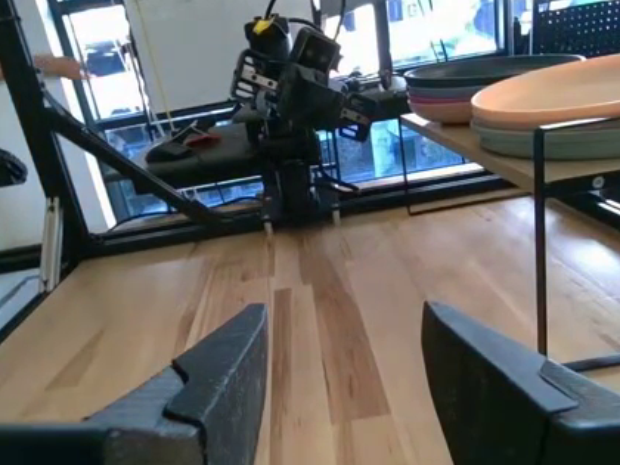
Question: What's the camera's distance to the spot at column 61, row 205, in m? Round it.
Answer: Around 0.73 m.

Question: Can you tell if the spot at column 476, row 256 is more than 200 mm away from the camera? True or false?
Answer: True.

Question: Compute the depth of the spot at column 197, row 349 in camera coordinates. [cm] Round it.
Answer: Estimated at 8 cm.

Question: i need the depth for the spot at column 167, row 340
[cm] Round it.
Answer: It's 49 cm away.

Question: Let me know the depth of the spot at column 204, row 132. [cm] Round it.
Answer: It's about 128 cm away.

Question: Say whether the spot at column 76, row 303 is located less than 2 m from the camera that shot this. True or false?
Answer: True.

